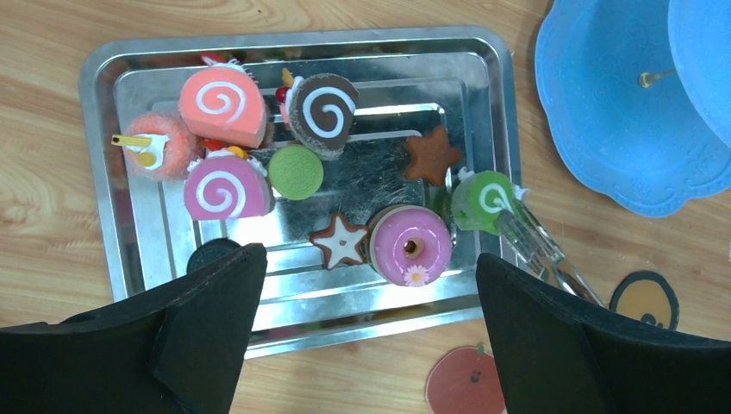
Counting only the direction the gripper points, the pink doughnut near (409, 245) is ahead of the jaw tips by 0.11 m.
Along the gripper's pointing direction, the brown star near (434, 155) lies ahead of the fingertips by 0.16 m.
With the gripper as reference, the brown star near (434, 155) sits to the right.
